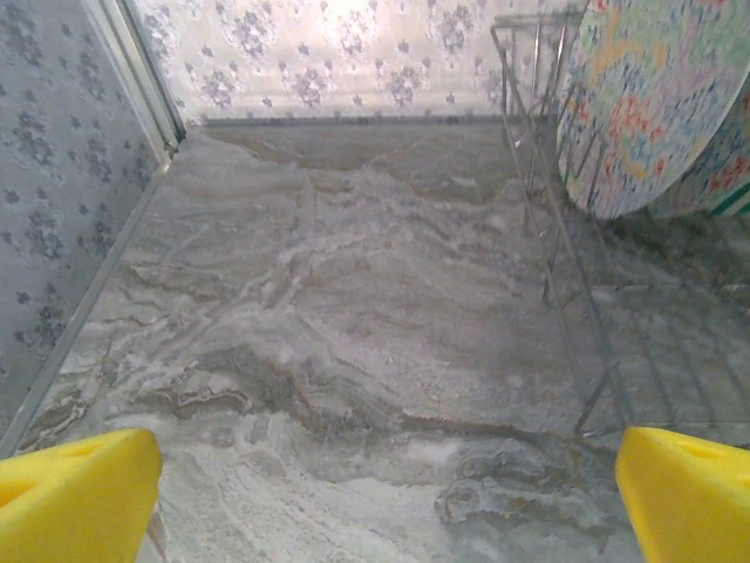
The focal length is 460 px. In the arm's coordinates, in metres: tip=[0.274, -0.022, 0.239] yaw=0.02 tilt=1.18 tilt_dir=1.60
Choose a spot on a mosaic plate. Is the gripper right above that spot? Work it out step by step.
Mosaic plate: at (656, 94)
Going straight down, the gripper lands: below the picture
Gap right in the picture ~ 0.207 m
Gap up in the picture ~ 0.307 m
Picture right, in the arm's axes = (cos(yaw), sin(yaw)) = (cos(0.02), sin(0.02)) = (1.000, 0.020)
Picture up, in the arm's axes = (-sin(yaw), cos(yaw)) = (-0.020, 1.000)
Move = gap right * picture right + gap up * picture up = 0.207 * (1.000, 0.020) + 0.307 * (-0.020, 1.000) = (0.201, 0.311) m
Goal = tip + move = (0.274, -0.022) + (0.201, 0.311) = (0.475, 0.289) m
Distance to move = sqrt(0.201**2 + 0.311**2) = 0.370 m
Lined up (within 0.02 m)? 0.370 >= 0.02, so no
